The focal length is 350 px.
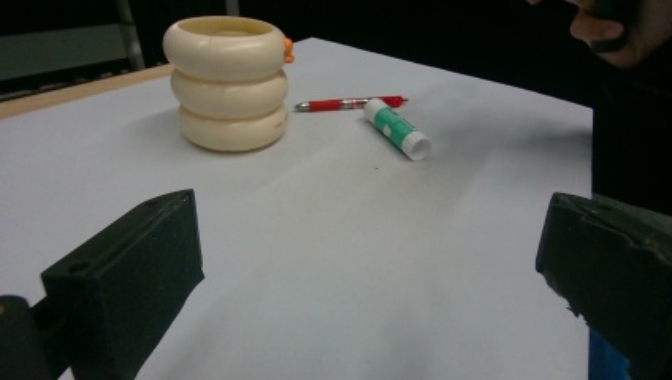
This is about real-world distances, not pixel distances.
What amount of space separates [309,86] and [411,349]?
1.240ft

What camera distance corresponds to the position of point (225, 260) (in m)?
0.214

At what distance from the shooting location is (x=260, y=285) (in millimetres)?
201

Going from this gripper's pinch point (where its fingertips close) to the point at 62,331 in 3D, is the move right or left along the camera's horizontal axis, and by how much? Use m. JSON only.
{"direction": "left", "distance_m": 0.056}

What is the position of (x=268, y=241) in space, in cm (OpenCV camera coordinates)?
(-4.5, 3.4, 23.0)

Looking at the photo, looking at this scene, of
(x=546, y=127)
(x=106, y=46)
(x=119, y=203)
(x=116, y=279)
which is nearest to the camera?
(x=116, y=279)

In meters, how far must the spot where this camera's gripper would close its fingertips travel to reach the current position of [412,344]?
0.103

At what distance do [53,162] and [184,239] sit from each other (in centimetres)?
28.3

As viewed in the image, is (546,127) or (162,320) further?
(546,127)

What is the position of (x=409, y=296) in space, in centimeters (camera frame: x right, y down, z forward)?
(4.4, 6.3, 20.4)

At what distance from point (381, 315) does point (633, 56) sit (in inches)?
12.92

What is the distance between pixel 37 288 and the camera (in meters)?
0.186

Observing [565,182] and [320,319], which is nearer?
[320,319]

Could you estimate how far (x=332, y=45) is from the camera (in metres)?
0.659

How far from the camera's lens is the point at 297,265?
0.710 feet

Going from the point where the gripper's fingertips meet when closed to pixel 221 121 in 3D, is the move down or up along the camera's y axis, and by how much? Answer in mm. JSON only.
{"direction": "up", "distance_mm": 67}

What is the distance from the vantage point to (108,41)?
155.0 cm

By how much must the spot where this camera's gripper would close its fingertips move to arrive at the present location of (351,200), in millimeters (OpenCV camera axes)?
(2, 0, 161)

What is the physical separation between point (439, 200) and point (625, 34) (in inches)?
8.45

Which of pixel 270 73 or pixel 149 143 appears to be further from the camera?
pixel 149 143

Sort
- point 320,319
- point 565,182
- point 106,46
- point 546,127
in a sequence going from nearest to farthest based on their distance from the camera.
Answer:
point 320,319 → point 565,182 → point 546,127 → point 106,46

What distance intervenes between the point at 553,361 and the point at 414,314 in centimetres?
7.4

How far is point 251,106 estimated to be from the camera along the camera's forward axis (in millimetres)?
291

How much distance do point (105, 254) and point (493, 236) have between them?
0.823 ft

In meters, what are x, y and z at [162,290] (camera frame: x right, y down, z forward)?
(-0.037, 0.022, 0.074)

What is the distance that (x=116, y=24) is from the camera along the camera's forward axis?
154.5 centimetres

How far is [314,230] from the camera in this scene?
244 mm
